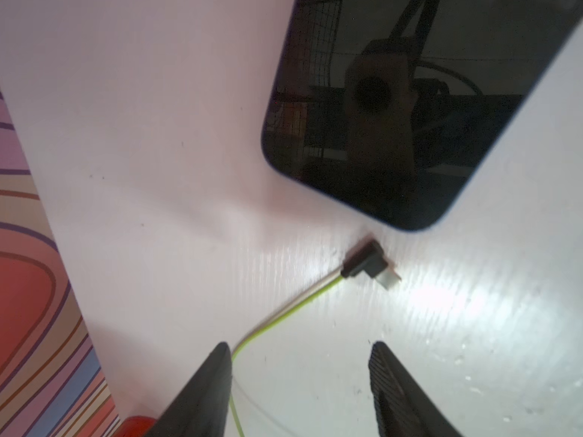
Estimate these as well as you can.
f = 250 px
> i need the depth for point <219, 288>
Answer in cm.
13.7 cm from the camera.
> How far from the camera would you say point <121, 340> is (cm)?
18.3 cm from the camera.
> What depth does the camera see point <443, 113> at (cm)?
I'd estimate 7.3 cm.
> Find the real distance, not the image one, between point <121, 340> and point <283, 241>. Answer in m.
Somewhere around 0.154 m.
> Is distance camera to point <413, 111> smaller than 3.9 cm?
No.
